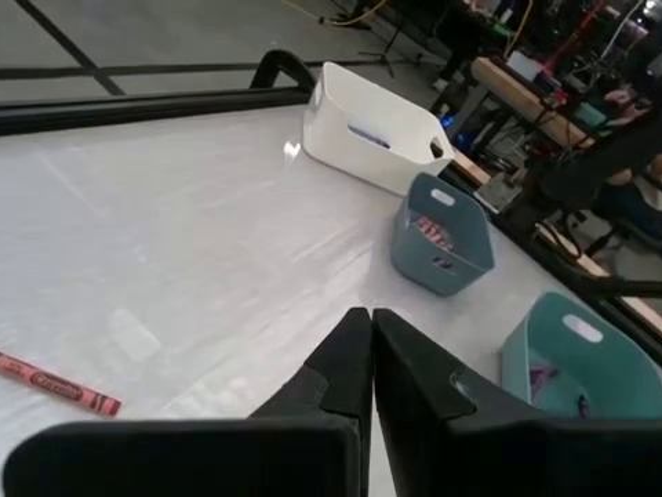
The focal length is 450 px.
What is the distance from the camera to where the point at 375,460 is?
1.058ft

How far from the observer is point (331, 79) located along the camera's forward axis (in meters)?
0.68

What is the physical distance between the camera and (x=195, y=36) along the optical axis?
247.8 centimetres

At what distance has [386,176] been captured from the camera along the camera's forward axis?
0.63 metres

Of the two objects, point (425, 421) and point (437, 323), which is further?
point (437, 323)

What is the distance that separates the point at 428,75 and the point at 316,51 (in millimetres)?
1077

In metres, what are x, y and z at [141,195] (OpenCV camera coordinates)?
(-0.170, -0.048, 0.401)

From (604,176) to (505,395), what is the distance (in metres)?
0.63

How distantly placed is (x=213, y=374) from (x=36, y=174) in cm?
22.0

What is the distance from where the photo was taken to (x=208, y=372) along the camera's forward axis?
311 millimetres

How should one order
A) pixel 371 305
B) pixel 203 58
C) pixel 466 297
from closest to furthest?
pixel 371 305 < pixel 466 297 < pixel 203 58

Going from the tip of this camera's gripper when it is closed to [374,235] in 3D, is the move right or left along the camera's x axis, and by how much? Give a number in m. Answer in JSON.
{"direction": "right", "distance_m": 0.043}

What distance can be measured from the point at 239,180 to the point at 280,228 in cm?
7.6

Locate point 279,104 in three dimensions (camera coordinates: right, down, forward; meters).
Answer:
(-0.078, -0.217, 0.674)

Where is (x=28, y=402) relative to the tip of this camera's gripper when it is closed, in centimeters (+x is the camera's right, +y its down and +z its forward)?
(-17.8, 6.5, 13.5)

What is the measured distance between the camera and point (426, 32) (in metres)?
3.32

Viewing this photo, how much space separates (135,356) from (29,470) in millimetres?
280

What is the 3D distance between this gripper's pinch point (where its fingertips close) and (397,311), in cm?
36.1

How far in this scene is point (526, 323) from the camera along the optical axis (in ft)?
1.49

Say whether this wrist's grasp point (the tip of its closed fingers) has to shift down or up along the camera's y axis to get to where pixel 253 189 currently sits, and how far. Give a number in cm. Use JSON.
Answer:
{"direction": "up", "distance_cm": 8.4}

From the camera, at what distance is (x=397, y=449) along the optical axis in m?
0.08

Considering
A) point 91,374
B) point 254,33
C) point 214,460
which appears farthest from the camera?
point 254,33

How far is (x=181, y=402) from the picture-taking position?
0.29m

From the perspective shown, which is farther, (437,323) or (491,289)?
(491,289)

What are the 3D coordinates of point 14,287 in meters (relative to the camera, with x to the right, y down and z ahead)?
(-0.204, 0.025, 0.285)

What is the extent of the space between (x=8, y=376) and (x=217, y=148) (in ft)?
1.07
